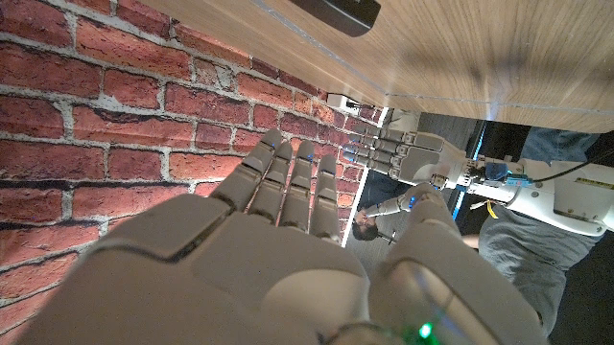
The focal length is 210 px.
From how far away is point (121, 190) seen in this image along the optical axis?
1.434 feet

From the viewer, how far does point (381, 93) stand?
65.7cm

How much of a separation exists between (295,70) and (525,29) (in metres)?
0.504

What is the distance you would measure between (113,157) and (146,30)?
249mm

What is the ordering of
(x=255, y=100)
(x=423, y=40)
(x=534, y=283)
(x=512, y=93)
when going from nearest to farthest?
(x=423, y=40) < (x=512, y=93) < (x=255, y=100) < (x=534, y=283)

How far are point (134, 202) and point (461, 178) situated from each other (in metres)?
0.643

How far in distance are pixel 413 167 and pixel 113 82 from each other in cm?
58.5

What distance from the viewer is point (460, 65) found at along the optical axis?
1.142 ft

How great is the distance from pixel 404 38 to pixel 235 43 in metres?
0.391

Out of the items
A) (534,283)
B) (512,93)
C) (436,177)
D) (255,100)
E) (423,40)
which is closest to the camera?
(423,40)

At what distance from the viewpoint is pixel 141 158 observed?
0.449m

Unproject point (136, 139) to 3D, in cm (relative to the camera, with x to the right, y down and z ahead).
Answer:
(-36.0, -7.7, 44.0)

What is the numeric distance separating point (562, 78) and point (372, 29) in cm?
28.4

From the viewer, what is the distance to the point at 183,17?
42.8 cm

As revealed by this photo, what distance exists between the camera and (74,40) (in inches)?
14.94

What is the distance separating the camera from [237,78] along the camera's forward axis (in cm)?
56.4

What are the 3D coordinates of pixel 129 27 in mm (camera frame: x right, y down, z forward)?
(-355, -276, 416)

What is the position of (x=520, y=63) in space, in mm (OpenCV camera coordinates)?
(293, -150, 297)

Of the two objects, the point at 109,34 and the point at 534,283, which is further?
the point at 534,283

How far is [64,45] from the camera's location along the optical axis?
37.2cm

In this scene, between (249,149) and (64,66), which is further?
(249,149)

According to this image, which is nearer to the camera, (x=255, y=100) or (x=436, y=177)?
(x=436, y=177)

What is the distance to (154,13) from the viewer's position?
17.36 inches
